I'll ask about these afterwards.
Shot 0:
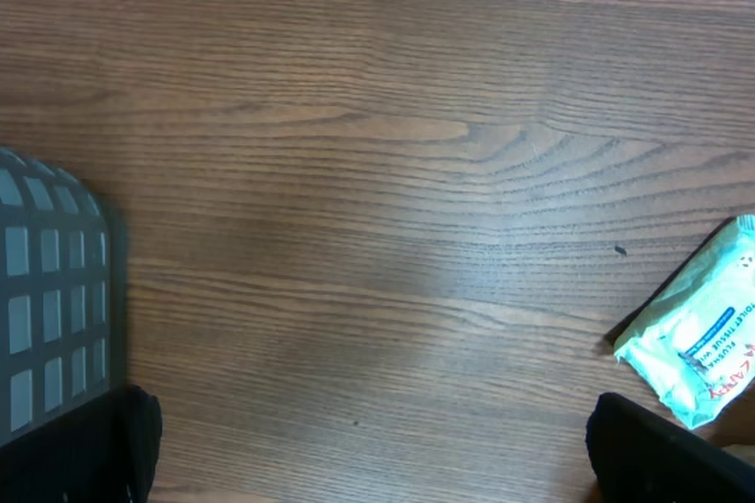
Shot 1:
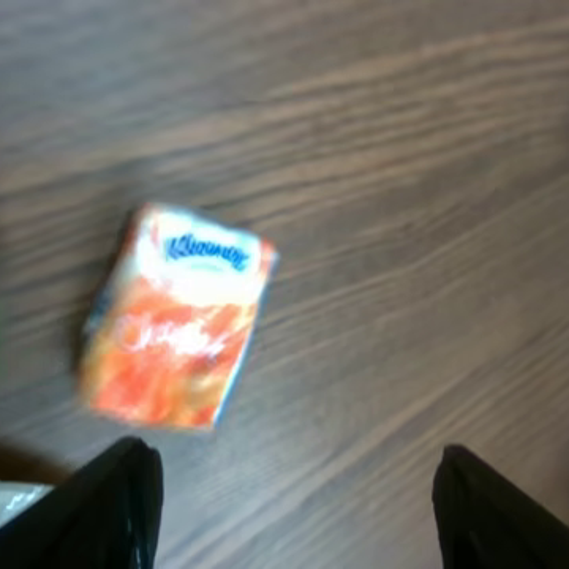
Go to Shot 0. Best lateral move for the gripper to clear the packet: left.
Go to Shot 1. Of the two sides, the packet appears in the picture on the left.
